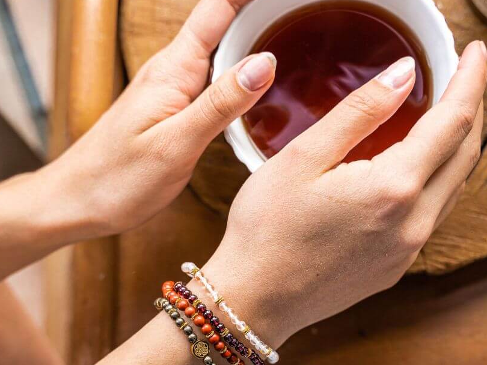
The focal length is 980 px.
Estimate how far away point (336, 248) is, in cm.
43.6
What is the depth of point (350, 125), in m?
0.425
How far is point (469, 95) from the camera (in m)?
0.426
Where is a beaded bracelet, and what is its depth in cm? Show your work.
Position in the image: (231, 314)
Endpoints: (184, 262), (275, 362)
Apparent size = sqrt((275 - 184)^2 + (362 - 262)^2) = 135 px
Real size: about 6.2 cm
Distance = focal length * real size / apparent size = 980 * 6.2 / 135 = 45.0 cm
